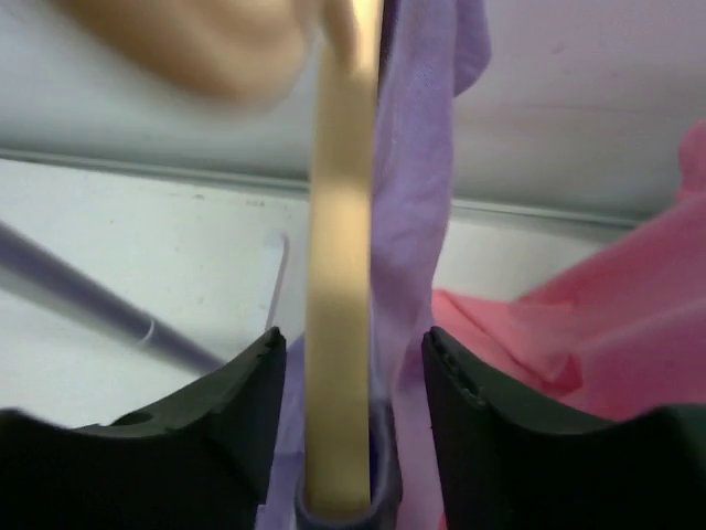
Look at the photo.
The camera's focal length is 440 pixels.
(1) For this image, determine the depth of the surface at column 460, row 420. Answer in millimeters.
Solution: Close to 90 mm.
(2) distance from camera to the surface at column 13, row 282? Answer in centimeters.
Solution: I'd estimate 16.7 cm.
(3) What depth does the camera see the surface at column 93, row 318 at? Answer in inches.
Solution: That's 8.4 in.
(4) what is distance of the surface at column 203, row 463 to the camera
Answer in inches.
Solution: Looks like 2.6 in.
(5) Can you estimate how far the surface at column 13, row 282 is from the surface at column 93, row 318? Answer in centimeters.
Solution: Estimated: 5.0 cm.
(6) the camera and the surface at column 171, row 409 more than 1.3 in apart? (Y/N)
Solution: Y.
